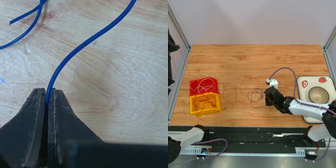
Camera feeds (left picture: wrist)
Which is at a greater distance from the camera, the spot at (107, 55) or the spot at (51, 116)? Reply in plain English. Farther: the spot at (107, 55)
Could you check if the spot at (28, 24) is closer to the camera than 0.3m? Yes.
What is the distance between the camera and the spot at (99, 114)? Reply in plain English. Depth: 0.191m.
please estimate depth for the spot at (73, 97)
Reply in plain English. I'd say 0.191m.
